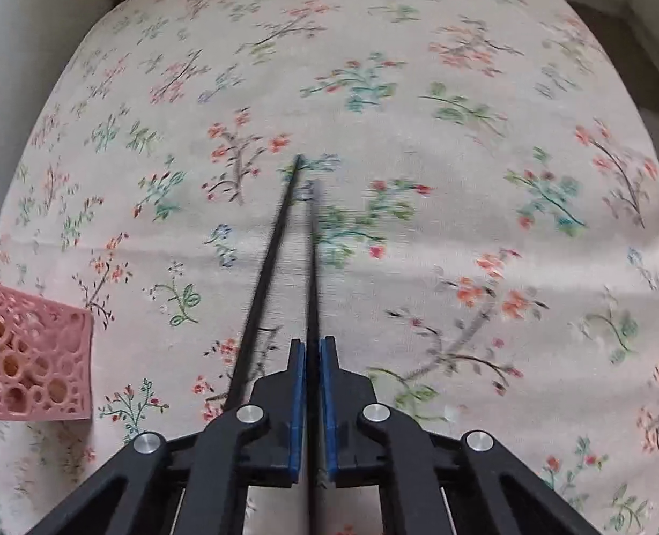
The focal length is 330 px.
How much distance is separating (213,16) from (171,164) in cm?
15.9

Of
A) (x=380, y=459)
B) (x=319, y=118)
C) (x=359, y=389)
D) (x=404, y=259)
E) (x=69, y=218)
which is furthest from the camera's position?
(x=69, y=218)

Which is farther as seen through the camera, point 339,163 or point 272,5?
point 272,5

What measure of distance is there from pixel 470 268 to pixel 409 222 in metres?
0.03

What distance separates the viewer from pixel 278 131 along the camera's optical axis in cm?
15.9

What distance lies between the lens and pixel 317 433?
11.4 centimetres

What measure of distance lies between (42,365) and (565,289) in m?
0.25

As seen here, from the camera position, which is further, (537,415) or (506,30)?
(506,30)

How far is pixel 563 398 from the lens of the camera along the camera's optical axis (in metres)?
0.10

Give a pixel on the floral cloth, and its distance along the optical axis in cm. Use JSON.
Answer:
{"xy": [479, 183], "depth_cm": 12.9}

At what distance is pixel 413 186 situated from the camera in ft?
0.45

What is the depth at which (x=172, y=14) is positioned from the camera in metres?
0.23

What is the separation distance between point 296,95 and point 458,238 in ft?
0.37

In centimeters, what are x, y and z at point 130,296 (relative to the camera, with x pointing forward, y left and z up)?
(15.7, 10.8, -1.6)

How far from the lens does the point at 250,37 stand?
187mm

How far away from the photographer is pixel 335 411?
0.273 ft

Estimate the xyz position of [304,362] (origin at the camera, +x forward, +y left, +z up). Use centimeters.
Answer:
(10.8, 0.8, -3.2)

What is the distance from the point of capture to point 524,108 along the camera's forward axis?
131 millimetres
